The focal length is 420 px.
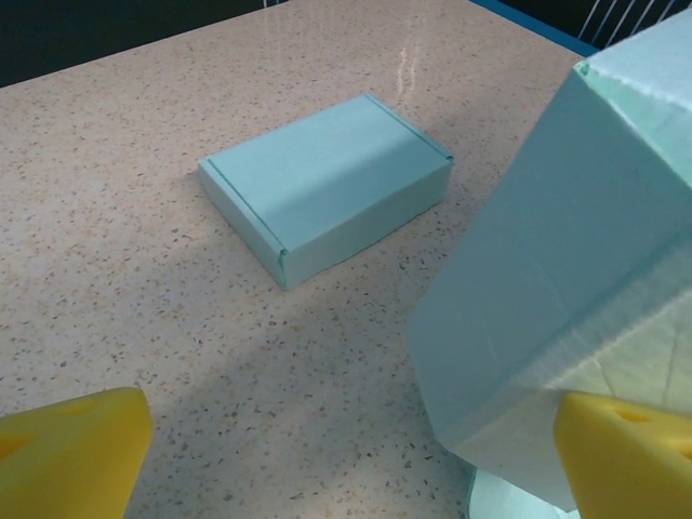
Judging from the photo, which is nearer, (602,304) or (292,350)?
(602,304)

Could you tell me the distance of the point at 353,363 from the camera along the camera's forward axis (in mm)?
254

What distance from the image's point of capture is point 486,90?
1.442 ft

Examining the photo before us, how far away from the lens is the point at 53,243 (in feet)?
0.955

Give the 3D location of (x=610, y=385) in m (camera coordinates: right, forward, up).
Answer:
(0.054, 0.084, -0.026)

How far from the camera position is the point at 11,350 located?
245 mm

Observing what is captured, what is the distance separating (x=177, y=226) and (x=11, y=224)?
117 millimetres

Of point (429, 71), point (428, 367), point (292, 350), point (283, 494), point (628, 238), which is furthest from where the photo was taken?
point (429, 71)

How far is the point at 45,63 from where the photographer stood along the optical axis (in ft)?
1.317

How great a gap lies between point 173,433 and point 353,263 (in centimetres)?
15.2

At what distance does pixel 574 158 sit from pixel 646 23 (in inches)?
21.87

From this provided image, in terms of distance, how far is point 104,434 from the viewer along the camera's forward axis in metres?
0.078

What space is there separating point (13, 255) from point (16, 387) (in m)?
0.099

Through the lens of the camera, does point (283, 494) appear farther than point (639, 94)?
Yes

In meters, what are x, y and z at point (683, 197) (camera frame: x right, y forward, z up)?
(0.051, 0.063, 0.009)

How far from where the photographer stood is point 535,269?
0.308 feet

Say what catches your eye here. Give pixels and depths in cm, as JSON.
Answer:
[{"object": "paper box", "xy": [541, 293], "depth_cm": 9.1}]

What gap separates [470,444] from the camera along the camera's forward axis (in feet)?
0.394
